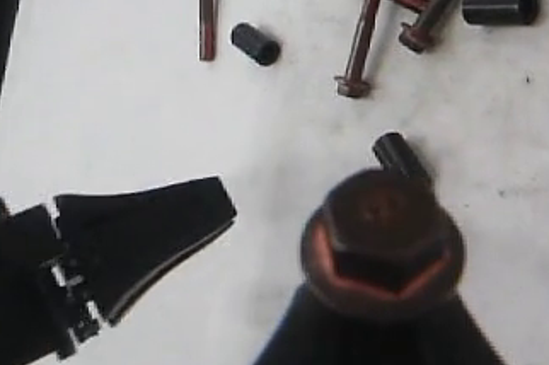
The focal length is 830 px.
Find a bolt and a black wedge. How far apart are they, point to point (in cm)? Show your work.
Bolt: pixel (381, 243), depth ≈ 9.9 cm
Black wedge: pixel (150, 232), depth ≈ 36.6 cm
Difference in the image plane ≈ 10.7 cm
Depth difference = 36.6 − 9.9 = 26.7 cm
Distance = √(difference in the image plane² + depth difference²) = √(10.7² + 26.7²) = 28.8 cm
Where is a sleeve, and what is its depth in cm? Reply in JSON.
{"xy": [256, 43], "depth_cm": 51.6}
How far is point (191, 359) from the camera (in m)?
0.522
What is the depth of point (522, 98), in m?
0.397
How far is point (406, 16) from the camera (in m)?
0.457
